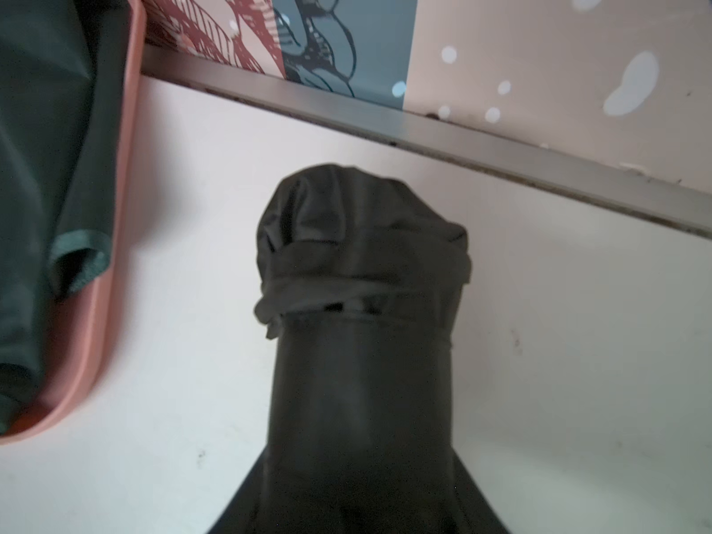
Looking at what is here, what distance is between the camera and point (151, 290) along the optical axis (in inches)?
6.13

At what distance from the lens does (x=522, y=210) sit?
155 mm

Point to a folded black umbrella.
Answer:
(364, 259)

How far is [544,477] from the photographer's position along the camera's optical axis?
12.4cm

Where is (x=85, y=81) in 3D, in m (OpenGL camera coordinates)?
(-0.161, 0.103, -0.174)

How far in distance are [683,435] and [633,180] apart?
11.9cm

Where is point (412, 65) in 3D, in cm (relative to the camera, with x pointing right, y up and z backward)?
(3.3, 11.0, -17.4)

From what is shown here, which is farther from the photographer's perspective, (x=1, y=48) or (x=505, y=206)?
(x=1, y=48)

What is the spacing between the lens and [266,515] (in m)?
0.062

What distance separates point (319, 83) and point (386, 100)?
0.048m

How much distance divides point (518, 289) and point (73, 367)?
21.8 centimetres

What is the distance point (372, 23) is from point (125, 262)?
18.2 centimetres

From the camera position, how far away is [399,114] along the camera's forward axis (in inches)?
7.43

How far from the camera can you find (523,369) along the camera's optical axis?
0.135 m

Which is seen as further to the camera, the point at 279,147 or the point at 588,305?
the point at 279,147

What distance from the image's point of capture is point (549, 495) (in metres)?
0.123

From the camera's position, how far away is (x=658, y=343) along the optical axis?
134mm
